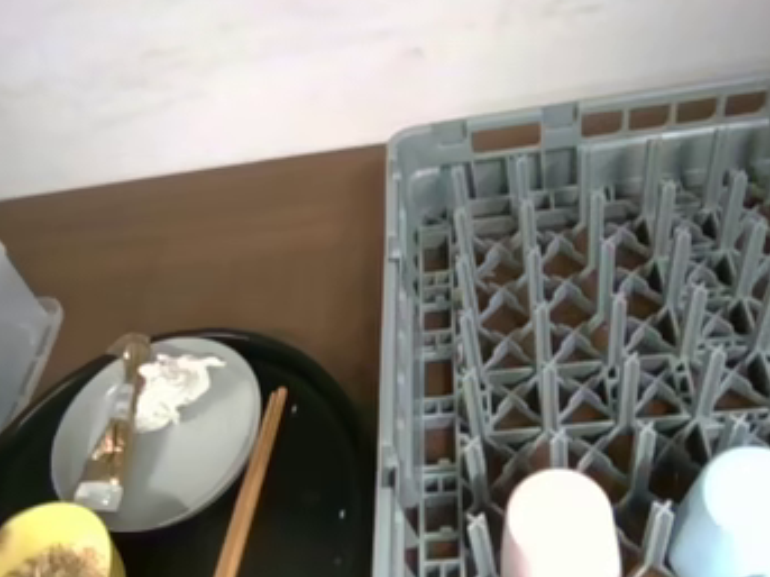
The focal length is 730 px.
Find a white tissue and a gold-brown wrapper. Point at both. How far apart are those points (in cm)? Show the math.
White tissue: pixel (180, 382), depth ≈ 61.7 cm
Gold-brown wrapper: pixel (120, 427), depth ≈ 60.2 cm
Offset across the image ≈ 5.9 cm
Depth offset = 61.7 − 60.2 = 1.5 cm
Straight-line distance = √(offset across the image² + depth offset²) = √(5.9² + 1.5²) = 6.1 cm
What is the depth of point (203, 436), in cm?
61.7
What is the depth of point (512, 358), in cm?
58.9
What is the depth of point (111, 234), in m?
0.815
